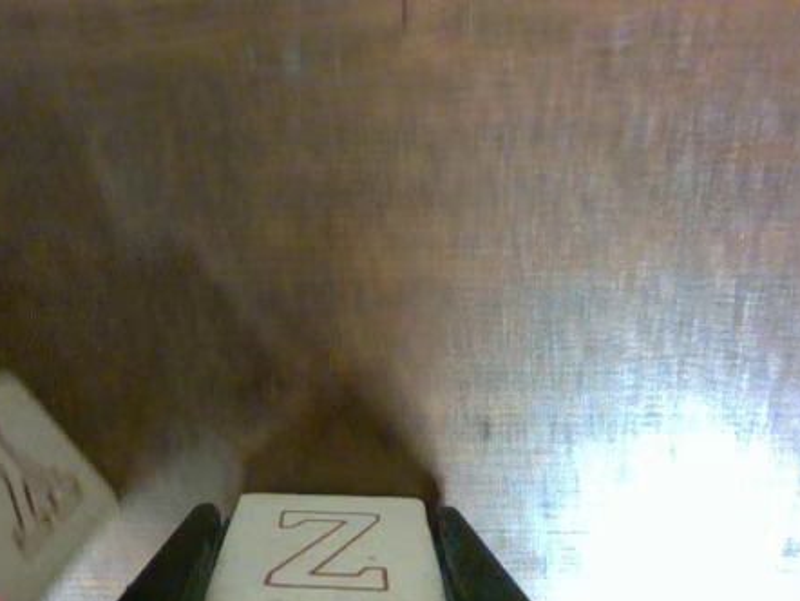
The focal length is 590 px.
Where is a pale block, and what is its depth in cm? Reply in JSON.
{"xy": [326, 576], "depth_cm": 7.7}
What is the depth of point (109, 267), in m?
0.093
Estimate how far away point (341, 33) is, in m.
0.083
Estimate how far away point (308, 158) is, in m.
0.087
